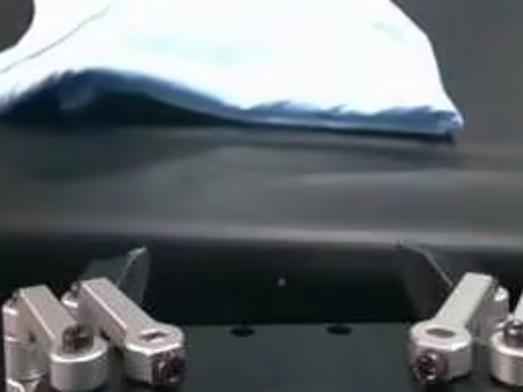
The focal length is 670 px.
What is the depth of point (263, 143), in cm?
39.5
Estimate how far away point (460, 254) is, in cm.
34.1
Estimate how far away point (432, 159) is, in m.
0.402
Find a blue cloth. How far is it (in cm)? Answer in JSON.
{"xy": [261, 49], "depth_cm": 43.2}
